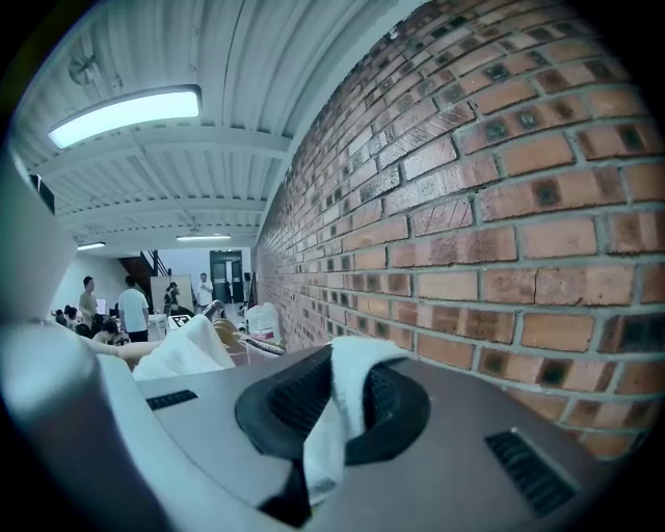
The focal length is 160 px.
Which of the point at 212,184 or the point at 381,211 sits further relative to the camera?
the point at 212,184

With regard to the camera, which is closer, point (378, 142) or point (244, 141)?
point (378, 142)

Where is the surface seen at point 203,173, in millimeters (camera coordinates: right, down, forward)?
(-1658, -1199, 1424)

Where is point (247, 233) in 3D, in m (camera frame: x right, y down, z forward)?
(-2.173, -0.877, 3.523)

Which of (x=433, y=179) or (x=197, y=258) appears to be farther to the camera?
(x=197, y=258)

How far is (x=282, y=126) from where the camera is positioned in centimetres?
106.5

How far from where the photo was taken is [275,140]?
3.790 feet

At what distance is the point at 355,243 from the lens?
0.451m

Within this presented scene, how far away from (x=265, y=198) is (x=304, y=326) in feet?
7.951

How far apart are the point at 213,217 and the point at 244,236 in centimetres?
92.2

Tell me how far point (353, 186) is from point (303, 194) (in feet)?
1.486

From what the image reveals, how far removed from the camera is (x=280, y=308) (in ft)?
4.811

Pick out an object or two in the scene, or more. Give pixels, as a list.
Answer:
- lit strip light (124,114)

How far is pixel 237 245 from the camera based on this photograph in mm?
3585

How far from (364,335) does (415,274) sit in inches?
9.42

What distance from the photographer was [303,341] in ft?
2.943

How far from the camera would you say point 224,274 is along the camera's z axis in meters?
4.200

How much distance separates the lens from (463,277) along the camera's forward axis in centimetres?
21.3
